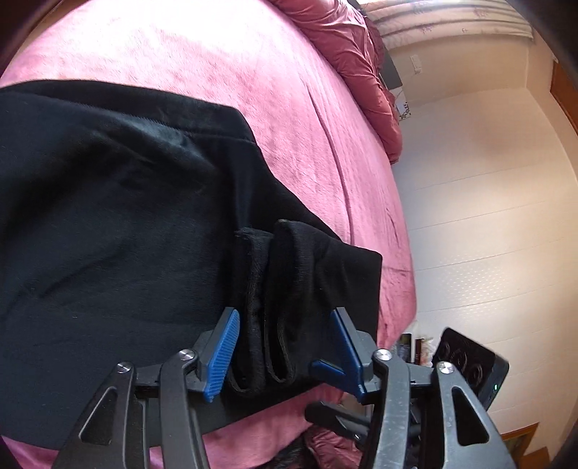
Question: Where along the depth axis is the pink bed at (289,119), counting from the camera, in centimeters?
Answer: Looks like 28.6 centimeters.

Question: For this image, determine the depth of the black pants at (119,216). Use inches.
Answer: 4.0 inches, roughly.

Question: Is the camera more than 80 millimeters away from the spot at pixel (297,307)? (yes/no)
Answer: yes

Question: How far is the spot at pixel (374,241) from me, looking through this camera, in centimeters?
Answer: 51.1 centimeters, roughly.

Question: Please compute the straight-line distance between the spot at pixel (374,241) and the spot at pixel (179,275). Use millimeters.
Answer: That's roughly 479 millimeters.

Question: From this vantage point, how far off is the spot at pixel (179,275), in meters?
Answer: 0.130 meters from the camera.

